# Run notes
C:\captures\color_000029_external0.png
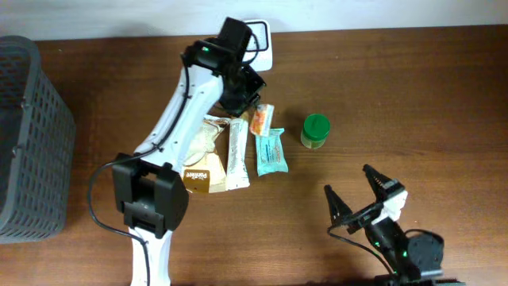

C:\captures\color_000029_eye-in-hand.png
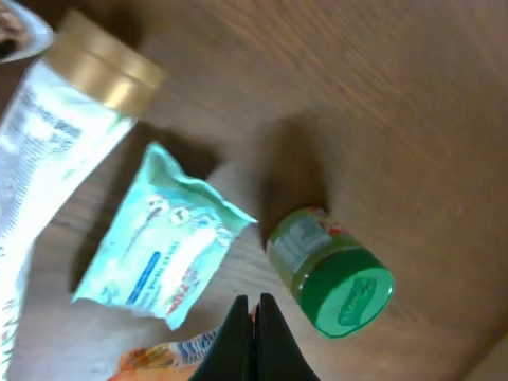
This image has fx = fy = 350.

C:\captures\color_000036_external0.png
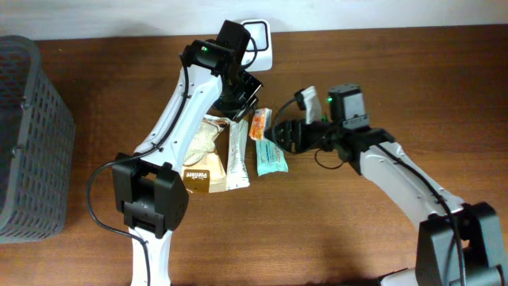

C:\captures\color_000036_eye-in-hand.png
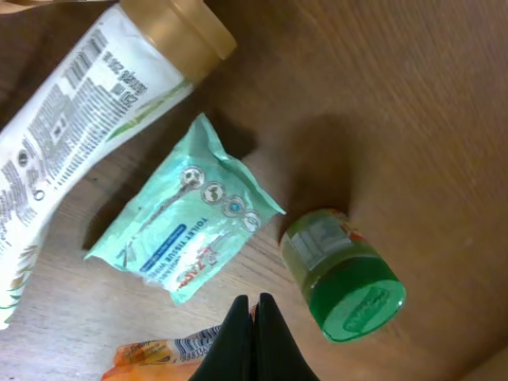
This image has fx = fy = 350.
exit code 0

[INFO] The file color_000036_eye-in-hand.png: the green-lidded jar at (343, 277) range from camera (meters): 0.231
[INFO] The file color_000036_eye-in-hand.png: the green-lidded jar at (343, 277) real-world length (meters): 0.103
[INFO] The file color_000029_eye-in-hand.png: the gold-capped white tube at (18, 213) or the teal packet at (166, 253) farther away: teal packet
